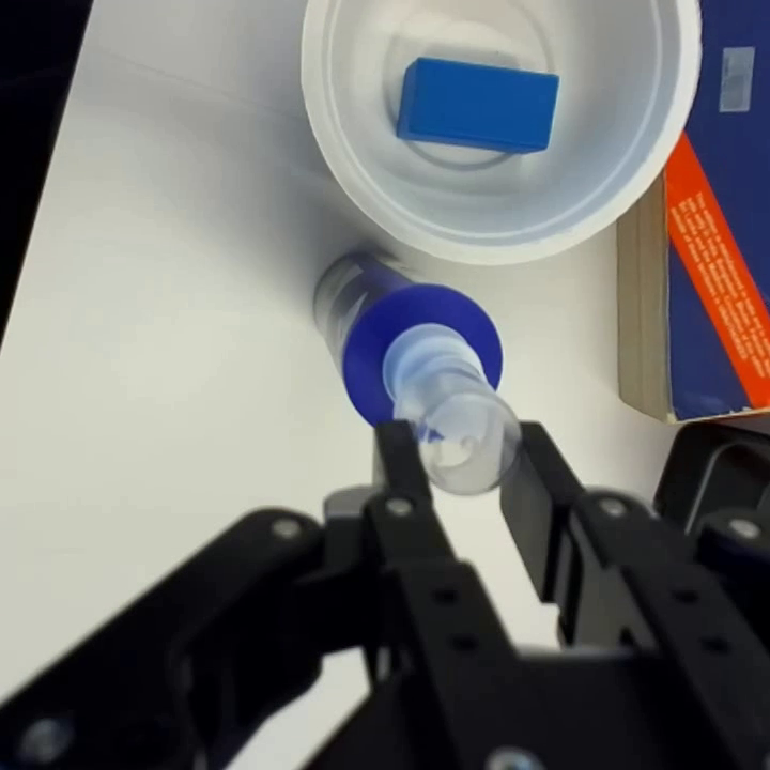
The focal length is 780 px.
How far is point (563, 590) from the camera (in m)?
0.13
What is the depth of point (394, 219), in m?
0.31
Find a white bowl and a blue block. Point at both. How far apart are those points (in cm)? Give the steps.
White bowl: at (481, 206), depth ≈ 35.1 cm
Blue block: at (476, 105), depth ≈ 32.7 cm
Difference in the image plane ≈ 3.8 cm
Depth difference = 35.1 - 32.7 = 2.4 cm
Straight-line distance = sqrt(difference in the image plane^2 + depth difference^2) = sqrt(3.8^2 + 2.4^2) = 4.5 cm
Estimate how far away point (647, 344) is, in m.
0.37
